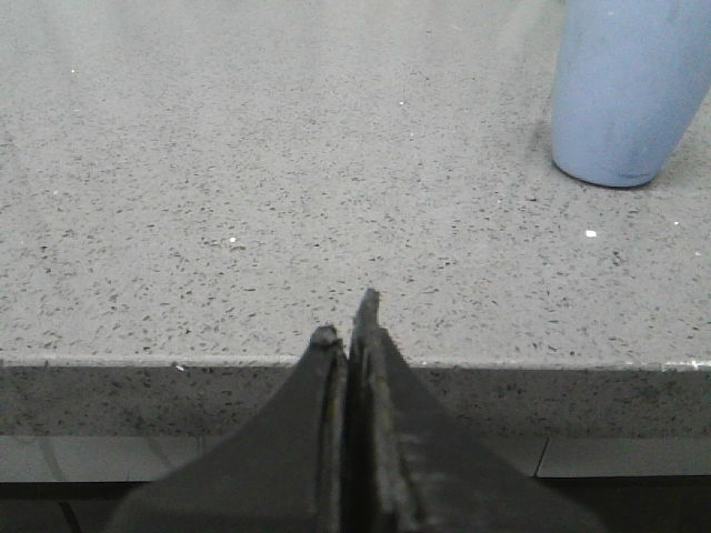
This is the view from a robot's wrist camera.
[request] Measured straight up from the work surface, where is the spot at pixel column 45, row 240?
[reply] Its height is 0.0 cm.
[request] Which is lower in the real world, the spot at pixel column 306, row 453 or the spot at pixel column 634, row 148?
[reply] It's the spot at pixel column 634, row 148.
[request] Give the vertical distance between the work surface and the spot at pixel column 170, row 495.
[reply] It's 7.9 cm up.
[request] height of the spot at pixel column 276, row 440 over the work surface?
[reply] Its height is 7.1 cm.
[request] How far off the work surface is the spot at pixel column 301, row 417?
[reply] It's 6.8 cm up.
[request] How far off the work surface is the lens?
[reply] The camera is at 13.4 cm.
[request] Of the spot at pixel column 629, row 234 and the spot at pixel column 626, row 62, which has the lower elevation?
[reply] The spot at pixel column 629, row 234 is lower.
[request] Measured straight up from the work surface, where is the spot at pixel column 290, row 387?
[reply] It's 6.3 cm up.
